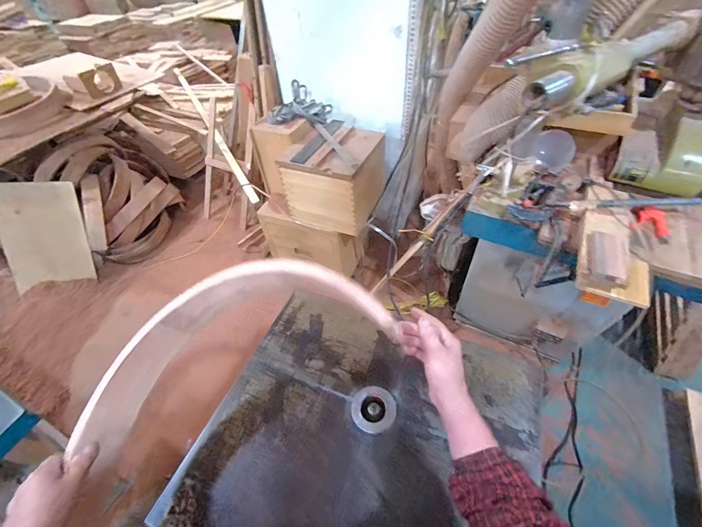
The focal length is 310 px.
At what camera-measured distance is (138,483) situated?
1.244 meters

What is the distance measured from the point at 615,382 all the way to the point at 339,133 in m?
1.740

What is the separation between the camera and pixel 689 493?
116.5cm

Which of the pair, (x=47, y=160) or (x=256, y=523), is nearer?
(x=256, y=523)

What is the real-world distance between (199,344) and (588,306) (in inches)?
69.53

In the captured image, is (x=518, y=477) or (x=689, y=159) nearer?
(x=518, y=477)

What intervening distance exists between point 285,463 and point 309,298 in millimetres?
390

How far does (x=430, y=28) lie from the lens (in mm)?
1220

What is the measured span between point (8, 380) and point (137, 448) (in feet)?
2.225

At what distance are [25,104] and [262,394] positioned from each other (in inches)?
82.29

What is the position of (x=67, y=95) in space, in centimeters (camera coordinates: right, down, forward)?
(-163.6, -97.0, 178.9)

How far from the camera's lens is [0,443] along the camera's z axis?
26.16 inches

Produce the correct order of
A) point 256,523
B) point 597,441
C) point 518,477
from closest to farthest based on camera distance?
point 518,477 → point 256,523 → point 597,441

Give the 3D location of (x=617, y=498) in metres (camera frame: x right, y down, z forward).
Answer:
(1.057, 0.930, 1.229)

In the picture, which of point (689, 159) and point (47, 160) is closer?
point (689, 159)

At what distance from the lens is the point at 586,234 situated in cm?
80.7

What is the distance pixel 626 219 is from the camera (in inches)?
33.20

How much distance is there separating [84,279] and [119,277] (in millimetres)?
162

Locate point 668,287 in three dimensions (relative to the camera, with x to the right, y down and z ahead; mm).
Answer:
(901, 69, 880)

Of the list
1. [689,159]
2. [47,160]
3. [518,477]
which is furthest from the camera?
[47,160]

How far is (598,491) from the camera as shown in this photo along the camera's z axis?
1.281 meters

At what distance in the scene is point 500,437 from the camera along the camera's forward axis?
620 millimetres

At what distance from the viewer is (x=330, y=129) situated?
4.574ft
